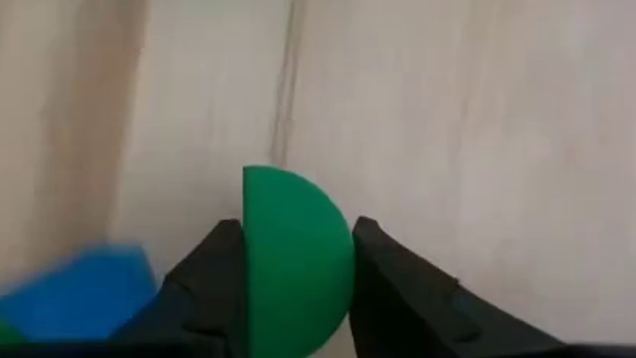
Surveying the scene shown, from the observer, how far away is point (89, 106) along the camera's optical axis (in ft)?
0.46

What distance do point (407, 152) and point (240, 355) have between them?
0.293 feet

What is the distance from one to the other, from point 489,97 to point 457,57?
0.048 feet

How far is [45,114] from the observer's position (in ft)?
0.46

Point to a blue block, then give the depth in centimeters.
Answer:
(79,294), 11.1 centimeters

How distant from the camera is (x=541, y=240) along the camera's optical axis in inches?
5.68

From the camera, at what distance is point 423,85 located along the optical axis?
0.15 metres

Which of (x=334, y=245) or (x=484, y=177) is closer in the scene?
(x=334, y=245)

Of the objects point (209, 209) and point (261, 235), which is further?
point (209, 209)

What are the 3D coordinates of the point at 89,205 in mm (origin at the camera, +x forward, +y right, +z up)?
(138, -67, -8)

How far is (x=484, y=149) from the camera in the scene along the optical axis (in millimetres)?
147

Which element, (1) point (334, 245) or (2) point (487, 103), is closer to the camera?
(1) point (334, 245)

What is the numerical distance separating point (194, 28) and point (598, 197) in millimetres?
124

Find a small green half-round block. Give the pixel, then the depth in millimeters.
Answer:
[292,258], 92 millimeters

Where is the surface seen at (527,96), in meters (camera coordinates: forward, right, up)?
(0.149, 0.059, 0.024)

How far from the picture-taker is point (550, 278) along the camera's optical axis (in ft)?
0.47

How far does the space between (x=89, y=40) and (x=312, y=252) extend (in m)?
0.10

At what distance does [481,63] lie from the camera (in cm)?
15.0

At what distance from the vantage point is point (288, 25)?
14.9cm
